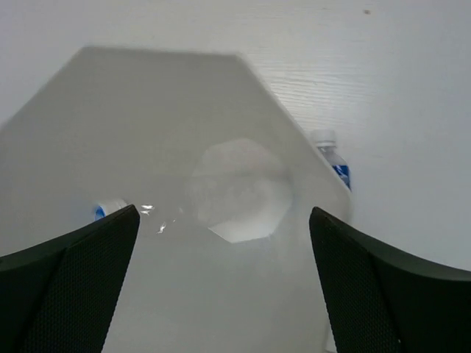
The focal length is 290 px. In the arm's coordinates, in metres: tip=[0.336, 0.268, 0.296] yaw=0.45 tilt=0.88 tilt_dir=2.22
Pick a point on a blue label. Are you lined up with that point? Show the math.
Blue label: pixel (342, 170)
Spot straight below the gripper: (275, 186)
Gap right in the image: about 0.093 m
Gap up in the image: about 0.024 m
Image right, in the arm's axes = (cos(yaw), sin(yaw)) = (cos(0.45), sin(0.45)) = (0.900, 0.435)
Image up, in the arm's axes = (-sin(yaw), cos(yaw)) = (-0.435, 0.900)
Move = gap right * image right + gap up * image up = 0.093 * (0.900, 0.435) + 0.024 * (-0.435, 0.900) = (0.073, 0.062) m
Target = tip + move = (0.336, 0.268) + (0.073, 0.062) = (0.409, 0.330) m
Length of the move = sqrt(0.073^2 + 0.062^2) = 0.096 m
Lined up (within 0.02 m)? 0.096 >= 0.02, so no
